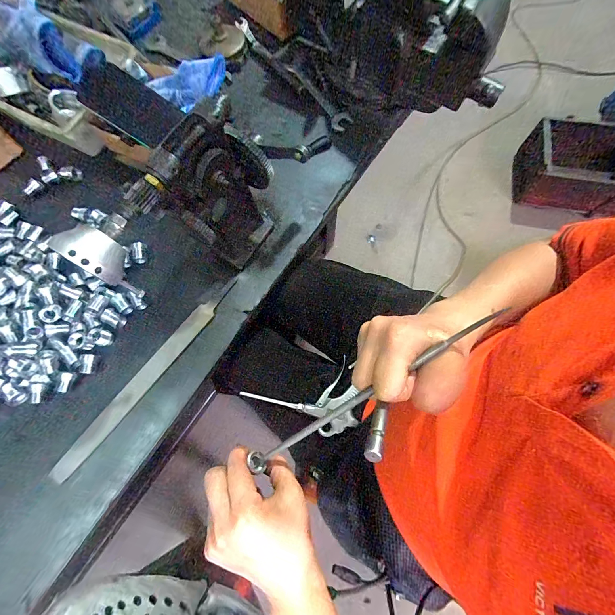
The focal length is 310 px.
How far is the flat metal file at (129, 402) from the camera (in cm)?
36.8
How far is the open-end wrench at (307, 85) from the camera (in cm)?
48.9
